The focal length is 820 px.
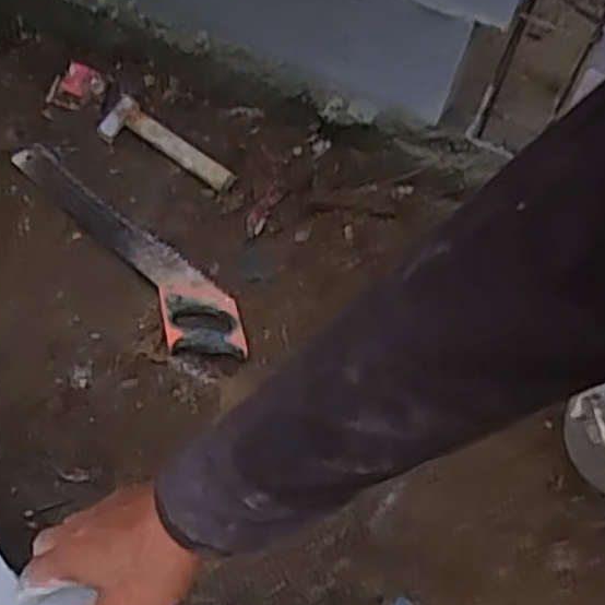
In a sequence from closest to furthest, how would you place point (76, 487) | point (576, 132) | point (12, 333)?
point (576, 132), point (76, 487), point (12, 333)

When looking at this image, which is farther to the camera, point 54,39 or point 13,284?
point 54,39

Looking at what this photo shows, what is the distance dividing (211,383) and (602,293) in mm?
861

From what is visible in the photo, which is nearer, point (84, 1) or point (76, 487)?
point (76, 487)

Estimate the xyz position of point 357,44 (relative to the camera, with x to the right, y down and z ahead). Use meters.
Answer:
(0.080, -0.398, 1.308)

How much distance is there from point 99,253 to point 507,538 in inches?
28.21

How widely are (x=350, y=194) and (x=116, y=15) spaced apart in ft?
1.769

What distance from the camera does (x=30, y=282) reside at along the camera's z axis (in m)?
1.197

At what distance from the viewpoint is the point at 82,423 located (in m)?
1.072

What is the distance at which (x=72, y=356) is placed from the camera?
1116mm

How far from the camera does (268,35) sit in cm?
136.7

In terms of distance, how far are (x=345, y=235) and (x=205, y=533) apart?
0.960 metres

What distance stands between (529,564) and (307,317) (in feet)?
1.467

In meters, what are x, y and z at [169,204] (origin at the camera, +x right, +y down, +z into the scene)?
(-0.218, -0.158, 1.322)

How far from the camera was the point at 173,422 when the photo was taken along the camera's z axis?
1.094m

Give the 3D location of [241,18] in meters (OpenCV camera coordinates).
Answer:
(-0.104, -0.467, 1.369)

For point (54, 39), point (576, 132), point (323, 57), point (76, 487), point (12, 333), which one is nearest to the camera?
point (576, 132)

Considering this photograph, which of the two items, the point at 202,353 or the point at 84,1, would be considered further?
the point at 84,1

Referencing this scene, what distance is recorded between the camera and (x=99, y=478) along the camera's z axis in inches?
41.24

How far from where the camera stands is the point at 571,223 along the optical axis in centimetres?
31.2

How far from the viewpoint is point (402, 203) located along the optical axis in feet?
4.510

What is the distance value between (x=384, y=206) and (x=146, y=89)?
1.542 ft

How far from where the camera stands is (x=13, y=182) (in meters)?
1.318
